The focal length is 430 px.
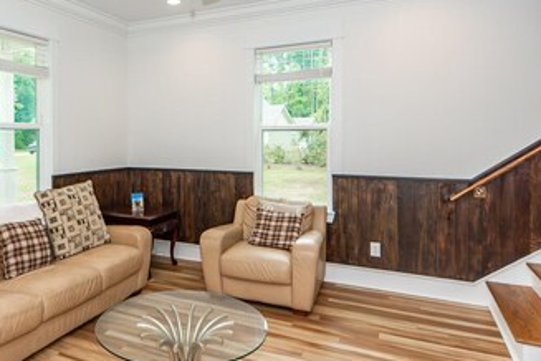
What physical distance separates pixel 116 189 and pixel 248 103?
1.81m

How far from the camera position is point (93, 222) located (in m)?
3.52

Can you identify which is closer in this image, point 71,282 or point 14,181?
point 71,282

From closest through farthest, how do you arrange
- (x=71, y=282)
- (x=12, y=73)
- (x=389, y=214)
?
(x=71, y=282), (x=12, y=73), (x=389, y=214)

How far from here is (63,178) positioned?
13.1 feet

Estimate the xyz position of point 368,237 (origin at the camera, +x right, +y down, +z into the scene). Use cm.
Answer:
(85, 53, 434)

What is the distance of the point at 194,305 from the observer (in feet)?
8.68

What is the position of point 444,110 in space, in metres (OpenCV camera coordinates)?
(1.45, -0.62, 4.21)

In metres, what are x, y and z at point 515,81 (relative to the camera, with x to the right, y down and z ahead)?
(1.94, -0.81, 4.08)

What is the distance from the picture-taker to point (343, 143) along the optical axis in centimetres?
444

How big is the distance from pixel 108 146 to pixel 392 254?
3137 mm

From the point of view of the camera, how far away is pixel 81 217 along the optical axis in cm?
341

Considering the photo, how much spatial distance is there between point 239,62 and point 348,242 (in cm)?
214

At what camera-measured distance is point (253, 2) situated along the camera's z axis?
14.5ft

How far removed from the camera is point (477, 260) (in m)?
4.07

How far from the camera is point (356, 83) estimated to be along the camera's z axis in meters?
4.37

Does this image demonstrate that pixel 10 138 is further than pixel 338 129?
No

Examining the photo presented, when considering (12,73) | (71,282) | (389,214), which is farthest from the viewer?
(389,214)

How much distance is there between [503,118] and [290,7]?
2108 millimetres

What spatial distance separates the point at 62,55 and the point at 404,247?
3699mm

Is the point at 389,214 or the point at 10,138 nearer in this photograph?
the point at 10,138

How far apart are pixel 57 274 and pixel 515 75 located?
3.95m

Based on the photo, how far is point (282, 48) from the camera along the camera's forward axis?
4573 mm
